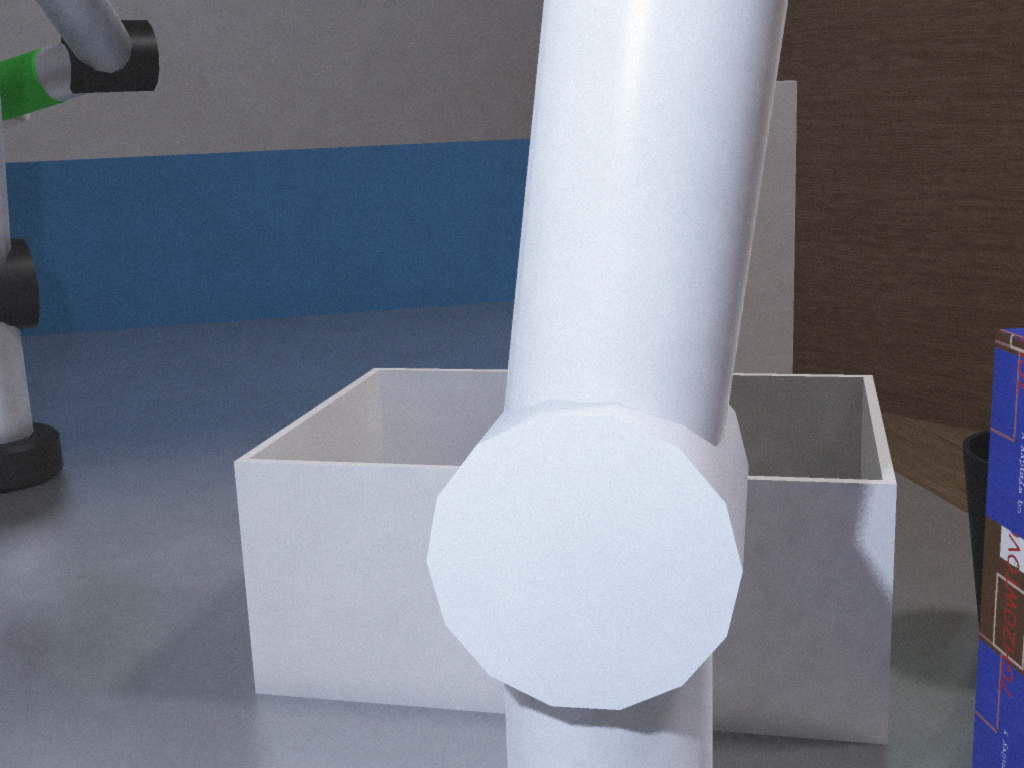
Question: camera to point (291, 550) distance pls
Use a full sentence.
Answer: Seen from the camera, point (291, 550) lies at a depth of 58.4 centimetres.

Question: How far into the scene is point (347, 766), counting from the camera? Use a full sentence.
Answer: Relative to the camera, point (347, 766) sits at a depth of 53.9 centimetres.

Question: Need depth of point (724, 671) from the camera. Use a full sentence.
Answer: Point (724, 671) sits 54.9 centimetres from the camera.

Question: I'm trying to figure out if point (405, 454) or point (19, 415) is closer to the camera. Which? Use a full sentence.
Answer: Between point (405, 454) and point (19, 415), the one more in the foreground is point (405, 454).

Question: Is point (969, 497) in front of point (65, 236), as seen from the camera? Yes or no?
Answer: yes

